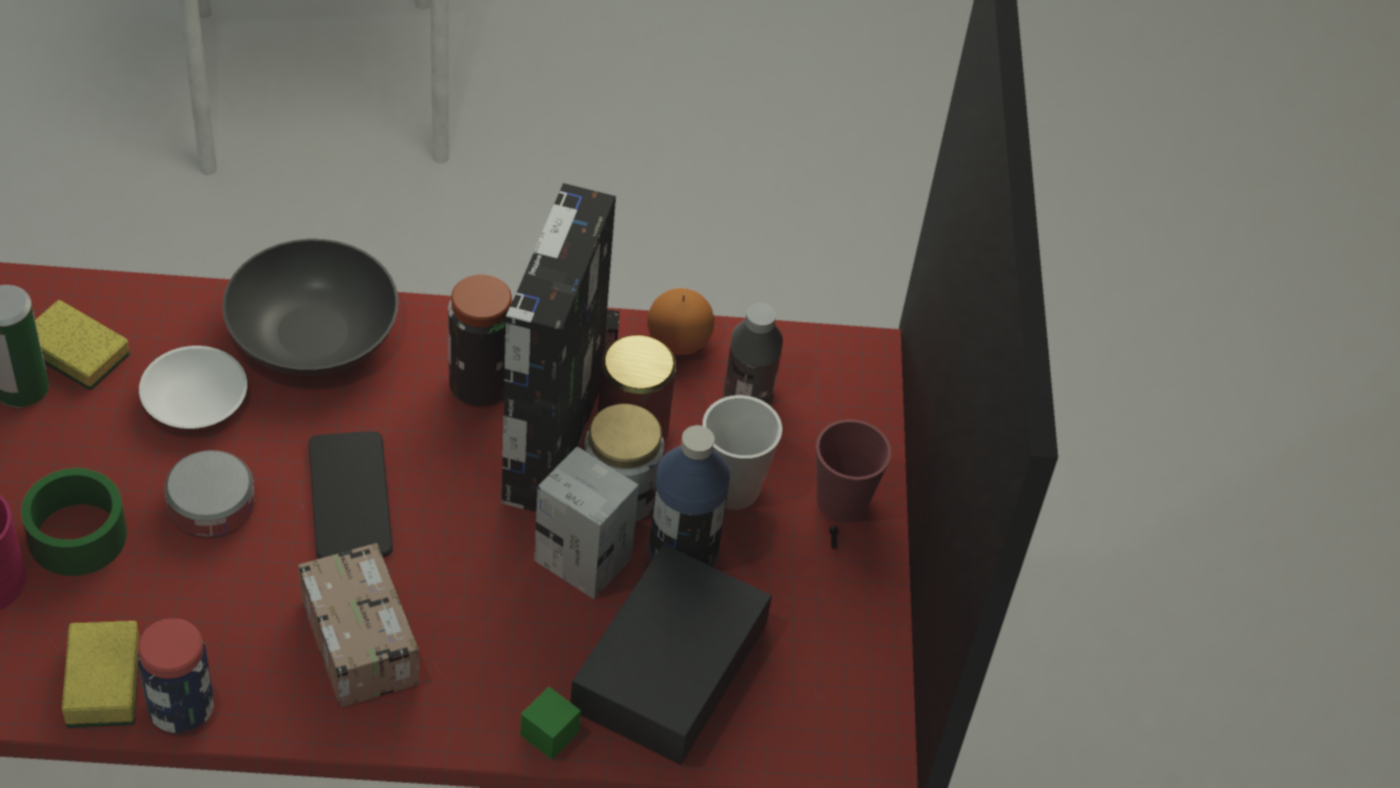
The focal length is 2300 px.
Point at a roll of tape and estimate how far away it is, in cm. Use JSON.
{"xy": [66, 495], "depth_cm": 223.0}
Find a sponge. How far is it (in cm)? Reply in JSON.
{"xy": [101, 674], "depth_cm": 209.3}
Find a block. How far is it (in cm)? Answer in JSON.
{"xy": [550, 723], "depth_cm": 209.1}
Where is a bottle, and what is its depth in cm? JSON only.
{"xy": [754, 355], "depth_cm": 232.0}
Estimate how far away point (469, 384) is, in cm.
233.3
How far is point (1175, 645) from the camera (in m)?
3.337
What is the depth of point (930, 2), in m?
4.180
